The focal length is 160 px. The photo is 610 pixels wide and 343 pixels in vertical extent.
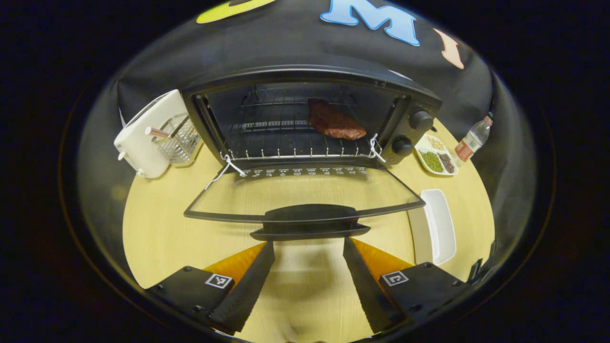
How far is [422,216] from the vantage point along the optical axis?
177mm

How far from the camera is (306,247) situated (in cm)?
18.8

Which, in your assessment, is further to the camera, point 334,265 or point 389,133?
point 389,133

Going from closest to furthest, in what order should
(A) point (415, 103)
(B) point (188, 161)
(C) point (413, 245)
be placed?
(A) point (415, 103) < (C) point (413, 245) < (B) point (188, 161)

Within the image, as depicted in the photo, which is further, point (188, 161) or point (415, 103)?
point (188, 161)

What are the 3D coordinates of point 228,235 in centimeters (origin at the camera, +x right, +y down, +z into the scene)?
(-11.4, 10.0, 19.0)

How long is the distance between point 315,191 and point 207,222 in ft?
0.616

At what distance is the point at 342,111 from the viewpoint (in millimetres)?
247

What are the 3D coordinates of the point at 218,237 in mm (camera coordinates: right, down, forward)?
(-132, 105, 186)

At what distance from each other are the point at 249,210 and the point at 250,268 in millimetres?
135

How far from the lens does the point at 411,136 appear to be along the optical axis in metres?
0.205

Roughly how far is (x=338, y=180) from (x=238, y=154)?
0.175m

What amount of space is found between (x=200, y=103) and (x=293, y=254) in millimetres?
259

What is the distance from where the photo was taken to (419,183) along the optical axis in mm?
253

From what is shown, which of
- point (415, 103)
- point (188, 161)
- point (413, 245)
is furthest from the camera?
point (188, 161)

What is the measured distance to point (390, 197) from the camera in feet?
0.761

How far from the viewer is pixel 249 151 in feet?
0.796

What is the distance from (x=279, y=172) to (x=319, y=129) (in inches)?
4.08

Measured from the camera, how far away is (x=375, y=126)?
0.696 feet

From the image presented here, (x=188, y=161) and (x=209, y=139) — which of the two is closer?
(x=209, y=139)

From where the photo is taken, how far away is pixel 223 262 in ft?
0.298

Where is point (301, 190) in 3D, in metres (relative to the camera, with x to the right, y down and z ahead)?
(-0.007, 0.026, 0.241)

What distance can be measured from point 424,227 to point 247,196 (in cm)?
28.8
